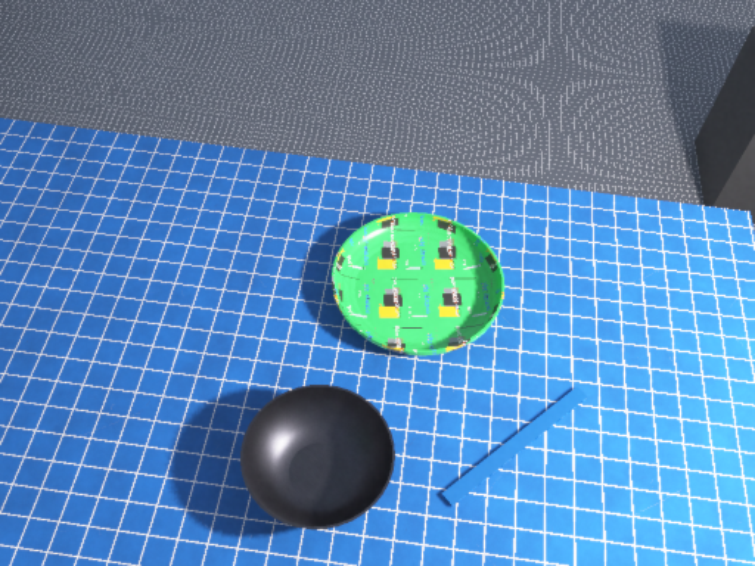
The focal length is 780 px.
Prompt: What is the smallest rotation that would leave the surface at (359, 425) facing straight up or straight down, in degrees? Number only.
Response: 51

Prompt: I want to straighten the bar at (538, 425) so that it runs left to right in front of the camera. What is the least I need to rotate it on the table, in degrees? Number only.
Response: 39

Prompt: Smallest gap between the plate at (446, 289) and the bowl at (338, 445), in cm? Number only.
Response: 9.3

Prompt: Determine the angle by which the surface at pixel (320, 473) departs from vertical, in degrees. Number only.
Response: 90

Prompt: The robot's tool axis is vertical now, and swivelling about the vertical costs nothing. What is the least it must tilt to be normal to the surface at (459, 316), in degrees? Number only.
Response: 0

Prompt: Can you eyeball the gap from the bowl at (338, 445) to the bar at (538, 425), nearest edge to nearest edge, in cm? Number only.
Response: 7.4

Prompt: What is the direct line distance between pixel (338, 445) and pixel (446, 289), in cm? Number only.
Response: 27.8

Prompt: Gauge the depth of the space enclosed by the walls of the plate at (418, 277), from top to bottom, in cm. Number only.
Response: 2.9

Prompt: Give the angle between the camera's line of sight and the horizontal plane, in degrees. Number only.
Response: 54

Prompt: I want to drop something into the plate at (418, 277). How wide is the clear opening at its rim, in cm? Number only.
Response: 23.0

